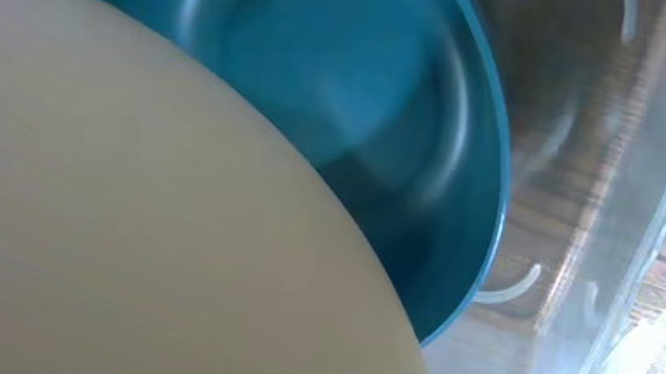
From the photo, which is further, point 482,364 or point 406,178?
point 482,364

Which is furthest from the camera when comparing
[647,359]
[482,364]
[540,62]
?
[482,364]

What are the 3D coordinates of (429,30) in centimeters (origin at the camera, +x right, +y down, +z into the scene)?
(3.3, -5.3, 19.6)

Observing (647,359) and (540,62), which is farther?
(647,359)

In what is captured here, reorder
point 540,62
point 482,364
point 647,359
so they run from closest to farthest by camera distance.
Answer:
point 540,62 → point 647,359 → point 482,364

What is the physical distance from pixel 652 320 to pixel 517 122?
0.094 metres

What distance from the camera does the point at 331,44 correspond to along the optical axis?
0.711 ft

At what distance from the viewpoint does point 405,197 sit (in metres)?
0.223

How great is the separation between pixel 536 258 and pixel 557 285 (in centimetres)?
1.4

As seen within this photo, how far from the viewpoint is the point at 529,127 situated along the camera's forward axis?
19.9 centimetres

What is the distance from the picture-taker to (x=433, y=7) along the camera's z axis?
192 mm

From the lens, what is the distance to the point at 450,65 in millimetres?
196

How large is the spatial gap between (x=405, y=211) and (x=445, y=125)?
3.8cm

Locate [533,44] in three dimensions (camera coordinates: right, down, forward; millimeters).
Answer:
(67, -48, 188)

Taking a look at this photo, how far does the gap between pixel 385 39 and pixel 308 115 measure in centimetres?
4.5

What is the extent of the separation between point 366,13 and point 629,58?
9.1 cm

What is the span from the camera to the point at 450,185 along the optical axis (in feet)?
0.683

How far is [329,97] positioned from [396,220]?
5.4 cm

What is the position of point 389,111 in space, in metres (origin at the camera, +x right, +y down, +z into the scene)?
(0.022, -0.028, 0.216)

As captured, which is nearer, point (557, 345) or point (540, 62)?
point (540, 62)

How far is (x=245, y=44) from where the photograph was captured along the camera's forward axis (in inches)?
9.12

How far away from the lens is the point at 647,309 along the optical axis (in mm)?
202

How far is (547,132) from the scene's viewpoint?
0.196m
